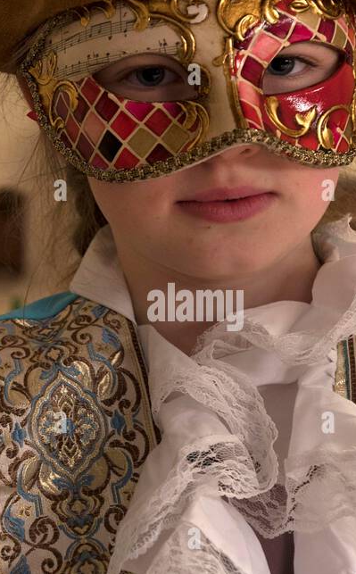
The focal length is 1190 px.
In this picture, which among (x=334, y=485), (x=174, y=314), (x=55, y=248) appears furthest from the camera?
(x=55, y=248)

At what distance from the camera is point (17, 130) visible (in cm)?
366

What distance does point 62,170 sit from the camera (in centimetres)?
125

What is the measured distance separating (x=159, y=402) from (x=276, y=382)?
111mm

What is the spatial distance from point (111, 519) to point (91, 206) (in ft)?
1.19

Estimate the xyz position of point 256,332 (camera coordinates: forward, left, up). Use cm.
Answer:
(101, -7, -4)

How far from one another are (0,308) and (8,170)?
0.47 m

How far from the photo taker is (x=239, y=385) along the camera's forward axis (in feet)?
3.28

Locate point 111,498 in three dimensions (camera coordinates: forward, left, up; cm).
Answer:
(105, 6, -19)

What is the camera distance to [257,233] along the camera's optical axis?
3.22ft

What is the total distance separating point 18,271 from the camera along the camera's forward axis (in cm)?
409

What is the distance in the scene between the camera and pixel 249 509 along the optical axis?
996 millimetres

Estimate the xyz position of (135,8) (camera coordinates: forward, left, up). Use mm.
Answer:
(950, 34, 220)

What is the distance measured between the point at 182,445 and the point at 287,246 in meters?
0.20

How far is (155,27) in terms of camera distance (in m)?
0.95

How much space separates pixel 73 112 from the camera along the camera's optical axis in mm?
999

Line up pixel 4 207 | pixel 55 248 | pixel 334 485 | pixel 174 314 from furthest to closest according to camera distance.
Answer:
pixel 4 207 → pixel 55 248 → pixel 174 314 → pixel 334 485

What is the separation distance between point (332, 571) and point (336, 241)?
1.13 ft

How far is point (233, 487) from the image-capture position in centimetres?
92

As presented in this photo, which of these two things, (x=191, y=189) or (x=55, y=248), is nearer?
(x=191, y=189)

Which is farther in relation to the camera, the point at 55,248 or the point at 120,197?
the point at 55,248

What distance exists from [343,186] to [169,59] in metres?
0.42

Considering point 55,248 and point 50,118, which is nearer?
point 50,118
